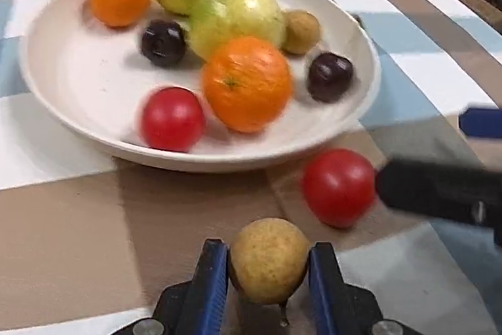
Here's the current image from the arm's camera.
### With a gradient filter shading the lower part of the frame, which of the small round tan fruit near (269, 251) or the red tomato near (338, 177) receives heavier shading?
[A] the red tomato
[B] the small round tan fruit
[B]

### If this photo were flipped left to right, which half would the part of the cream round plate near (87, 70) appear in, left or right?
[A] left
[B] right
[B]

